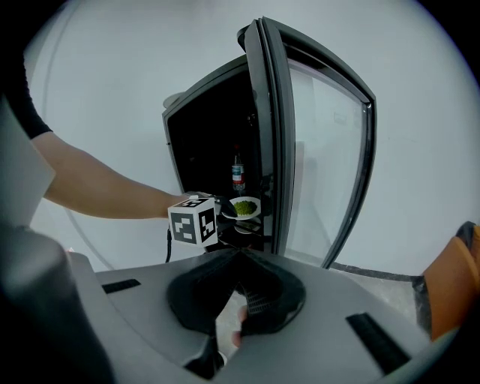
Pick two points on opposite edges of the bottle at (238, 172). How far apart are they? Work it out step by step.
Physical size ≈ 21.6 cm
Edge pixels: (237, 145), (239, 190)
Apparent size = √((239 - 237)² + (190 - 145)²) = 45 px
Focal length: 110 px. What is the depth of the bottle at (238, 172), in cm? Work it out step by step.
Depth = focal length · physical size / apparent size = 110 · 21.6 / 45 = 52.8 cm
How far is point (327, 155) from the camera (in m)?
0.338
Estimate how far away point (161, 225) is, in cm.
58.5
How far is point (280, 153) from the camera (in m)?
0.110
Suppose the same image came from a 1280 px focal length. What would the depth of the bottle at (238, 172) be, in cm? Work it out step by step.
Depth = focal length · physical size / apparent size = 1280 · 21.6 / 45 = 614.4 cm
